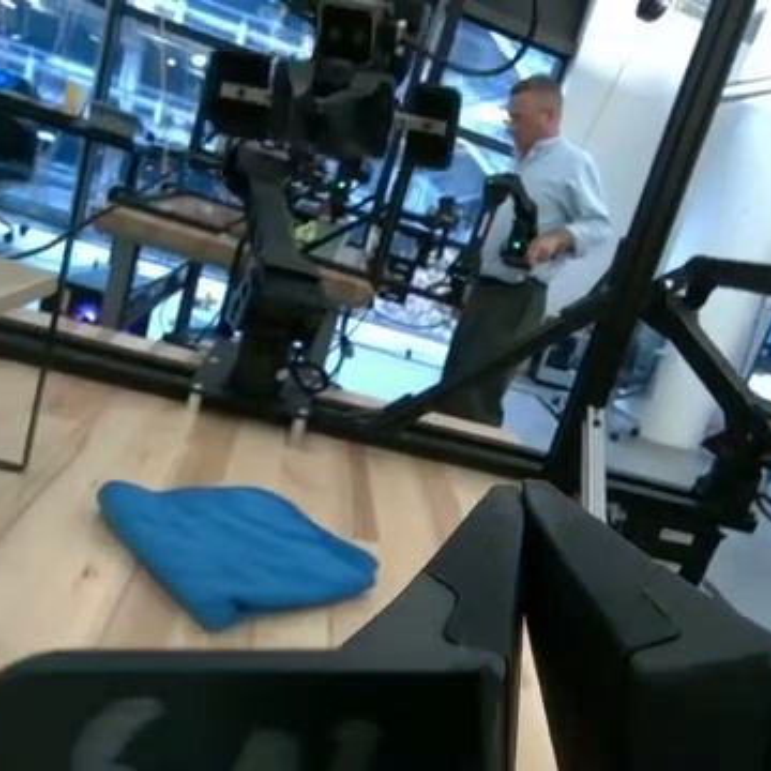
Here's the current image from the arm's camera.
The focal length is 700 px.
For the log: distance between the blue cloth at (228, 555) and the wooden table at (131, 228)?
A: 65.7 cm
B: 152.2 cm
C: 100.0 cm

B

